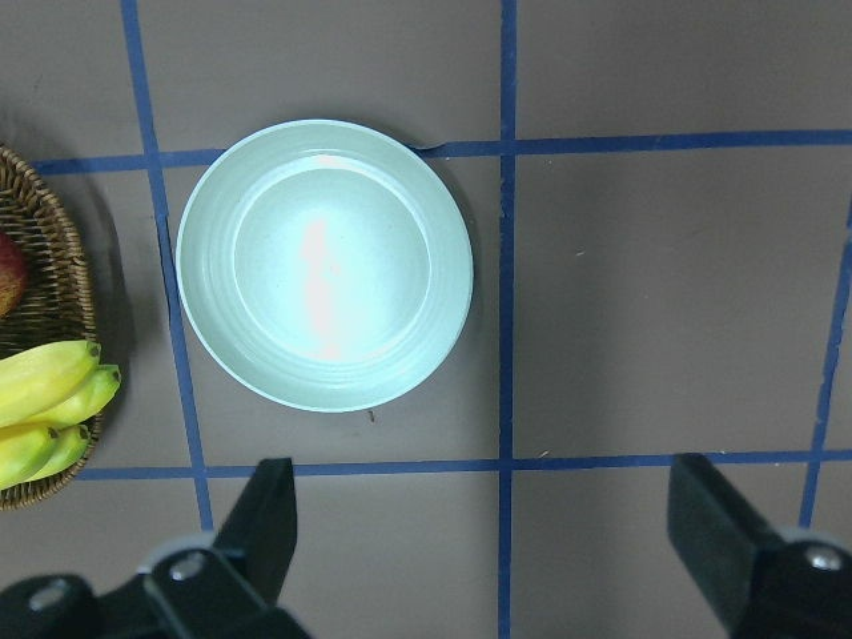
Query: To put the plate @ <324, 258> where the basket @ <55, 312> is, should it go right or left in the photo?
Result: Left.
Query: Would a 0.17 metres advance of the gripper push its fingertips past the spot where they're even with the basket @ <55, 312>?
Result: No.
